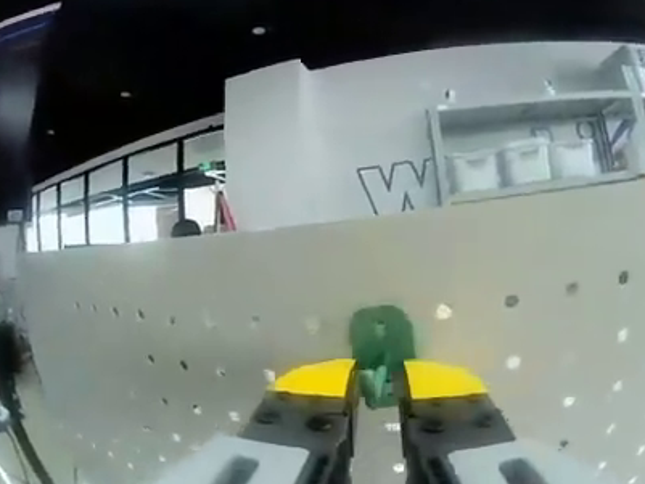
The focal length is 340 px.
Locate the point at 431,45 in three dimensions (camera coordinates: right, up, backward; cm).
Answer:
(89.2, 165.8, -242.6)

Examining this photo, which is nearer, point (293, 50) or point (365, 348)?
point (365, 348)

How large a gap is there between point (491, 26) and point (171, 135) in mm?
3731

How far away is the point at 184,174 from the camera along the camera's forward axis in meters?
3.809

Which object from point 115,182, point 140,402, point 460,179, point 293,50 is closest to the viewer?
point 140,402

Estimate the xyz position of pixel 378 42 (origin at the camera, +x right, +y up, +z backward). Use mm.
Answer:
(426, 1640, -2434)

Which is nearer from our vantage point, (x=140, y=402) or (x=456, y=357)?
(x=456, y=357)

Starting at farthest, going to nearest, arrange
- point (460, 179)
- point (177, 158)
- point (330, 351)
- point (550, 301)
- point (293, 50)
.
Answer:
point (177, 158), point (293, 50), point (460, 179), point (330, 351), point (550, 301)

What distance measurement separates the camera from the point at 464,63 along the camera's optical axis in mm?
2330

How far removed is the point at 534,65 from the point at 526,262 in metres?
2.991

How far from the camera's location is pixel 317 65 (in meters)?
2.747

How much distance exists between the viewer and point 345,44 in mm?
2461

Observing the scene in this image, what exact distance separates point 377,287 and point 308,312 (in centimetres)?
3.0

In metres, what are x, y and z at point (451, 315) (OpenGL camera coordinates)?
(0.047, -0.029, -0.118)

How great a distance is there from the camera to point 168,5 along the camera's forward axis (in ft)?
5.898

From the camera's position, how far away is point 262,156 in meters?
2.652

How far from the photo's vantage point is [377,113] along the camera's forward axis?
2580 mm

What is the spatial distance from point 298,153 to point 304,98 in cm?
47.7

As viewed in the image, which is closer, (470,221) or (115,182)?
(470,221)

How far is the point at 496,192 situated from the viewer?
5.862 ft

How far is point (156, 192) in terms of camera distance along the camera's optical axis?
156.40 inches

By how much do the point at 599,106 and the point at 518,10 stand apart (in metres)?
0.990

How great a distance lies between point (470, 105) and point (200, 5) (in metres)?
1.993
